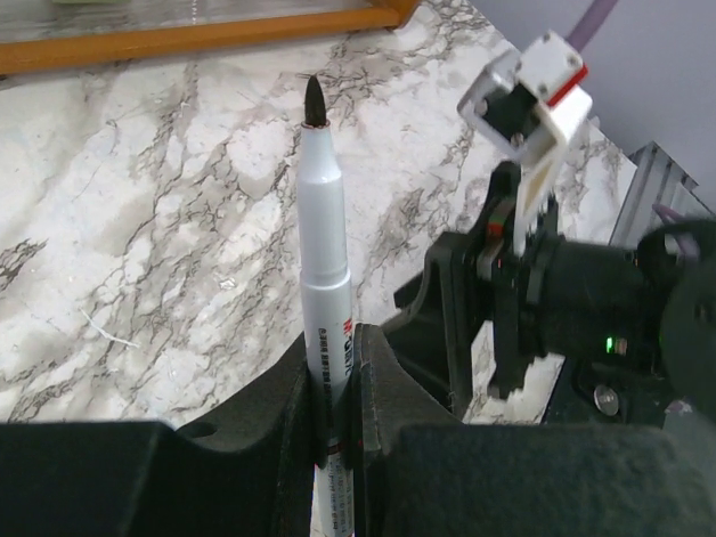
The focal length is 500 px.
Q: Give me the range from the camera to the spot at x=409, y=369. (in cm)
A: That's 25 centimetres.
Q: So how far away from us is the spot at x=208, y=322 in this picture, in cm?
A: Depth: 34 centimetres.
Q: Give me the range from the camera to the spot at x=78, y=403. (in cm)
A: Roughly 29 centimetres from the viewpoint.
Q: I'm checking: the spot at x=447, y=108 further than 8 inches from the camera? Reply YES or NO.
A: YES.
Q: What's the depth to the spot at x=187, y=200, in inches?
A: The depth is 14 inches.
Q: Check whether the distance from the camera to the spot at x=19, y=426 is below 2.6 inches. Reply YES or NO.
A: YES.
